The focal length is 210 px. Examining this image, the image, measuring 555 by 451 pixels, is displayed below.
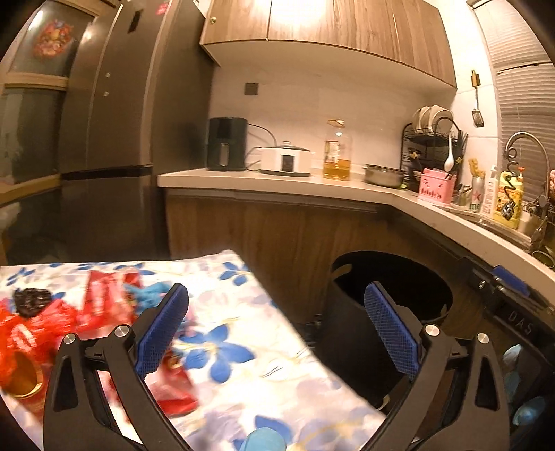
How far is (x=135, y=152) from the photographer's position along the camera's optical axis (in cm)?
65.2

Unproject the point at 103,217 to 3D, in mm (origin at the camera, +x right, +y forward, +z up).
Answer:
(-782, 739, 41)

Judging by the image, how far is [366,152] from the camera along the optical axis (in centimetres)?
124.6

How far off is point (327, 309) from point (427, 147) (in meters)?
1.415

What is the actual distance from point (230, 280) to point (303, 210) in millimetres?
487

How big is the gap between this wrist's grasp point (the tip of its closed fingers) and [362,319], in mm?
166

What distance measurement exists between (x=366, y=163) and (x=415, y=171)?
334mm

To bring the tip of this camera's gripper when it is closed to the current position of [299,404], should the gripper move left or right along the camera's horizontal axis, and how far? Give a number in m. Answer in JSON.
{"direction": "right", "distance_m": 0.025}

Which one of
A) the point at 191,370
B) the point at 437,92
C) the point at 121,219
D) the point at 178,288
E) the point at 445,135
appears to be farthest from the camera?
the point at 437,92

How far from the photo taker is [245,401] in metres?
0.167

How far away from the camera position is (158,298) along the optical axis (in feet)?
0.717

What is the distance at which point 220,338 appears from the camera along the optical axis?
259mm

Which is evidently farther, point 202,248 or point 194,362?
point 202,248

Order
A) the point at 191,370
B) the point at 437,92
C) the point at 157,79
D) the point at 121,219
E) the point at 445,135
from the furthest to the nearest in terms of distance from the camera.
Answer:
the point at 437,92 > the point at 445,135 > the point at 121,219 > the point at 157,79 > the point at 191,370

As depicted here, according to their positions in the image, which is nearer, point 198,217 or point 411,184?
point 198,217

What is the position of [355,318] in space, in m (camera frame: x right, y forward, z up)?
(0.100, 0.240, -0.116)

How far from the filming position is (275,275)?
917 mm

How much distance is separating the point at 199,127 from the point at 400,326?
1.338 m

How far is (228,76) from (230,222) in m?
1.027

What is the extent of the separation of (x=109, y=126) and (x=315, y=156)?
3.756 ft

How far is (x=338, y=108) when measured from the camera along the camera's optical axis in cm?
117.8

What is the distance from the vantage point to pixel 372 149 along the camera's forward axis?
4.060ft

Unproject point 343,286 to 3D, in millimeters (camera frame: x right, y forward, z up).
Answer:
(134, 401, -118)

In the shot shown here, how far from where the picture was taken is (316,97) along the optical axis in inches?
45.87

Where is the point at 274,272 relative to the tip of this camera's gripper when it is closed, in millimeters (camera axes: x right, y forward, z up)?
(-7, 781, -160)

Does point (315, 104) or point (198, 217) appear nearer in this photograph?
point (198, 217)

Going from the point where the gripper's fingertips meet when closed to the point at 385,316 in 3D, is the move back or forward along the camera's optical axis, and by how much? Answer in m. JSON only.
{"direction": "back", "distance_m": 0.043}
